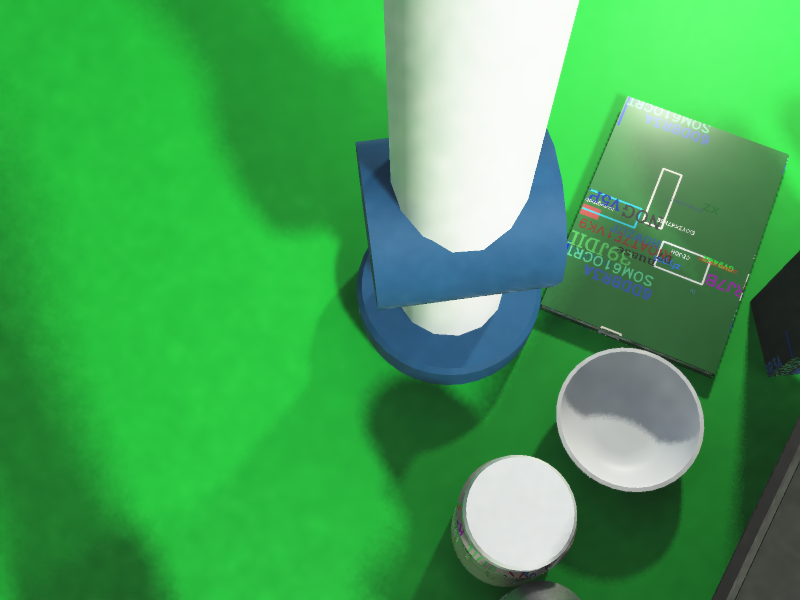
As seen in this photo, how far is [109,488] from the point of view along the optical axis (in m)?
0.69

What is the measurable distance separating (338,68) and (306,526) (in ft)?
1.29

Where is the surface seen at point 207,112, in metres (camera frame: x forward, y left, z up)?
(0.805, 0.166, 0.162)

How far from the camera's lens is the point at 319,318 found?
2.417ft

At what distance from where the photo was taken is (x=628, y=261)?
73.9 centimetres

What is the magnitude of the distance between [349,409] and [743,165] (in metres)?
0.38

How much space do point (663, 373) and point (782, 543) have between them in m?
0.19

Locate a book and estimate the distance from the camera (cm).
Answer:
(668, 236), 74.7 cm

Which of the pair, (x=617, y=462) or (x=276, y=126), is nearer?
(x=617, y=462)

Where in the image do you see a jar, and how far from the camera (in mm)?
(513, 520), 574 mm

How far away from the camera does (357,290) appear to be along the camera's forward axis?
2.333 ft

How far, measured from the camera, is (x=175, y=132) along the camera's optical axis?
79.8 cm

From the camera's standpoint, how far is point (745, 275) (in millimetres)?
734

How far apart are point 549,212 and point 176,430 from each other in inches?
13.29

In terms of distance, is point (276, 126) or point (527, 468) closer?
point (527, 468)

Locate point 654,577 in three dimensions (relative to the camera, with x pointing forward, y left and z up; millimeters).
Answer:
(665, -182, -198)

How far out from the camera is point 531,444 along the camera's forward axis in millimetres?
700

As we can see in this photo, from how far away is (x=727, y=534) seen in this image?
675 mm

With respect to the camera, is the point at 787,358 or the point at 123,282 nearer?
the point at 787,358
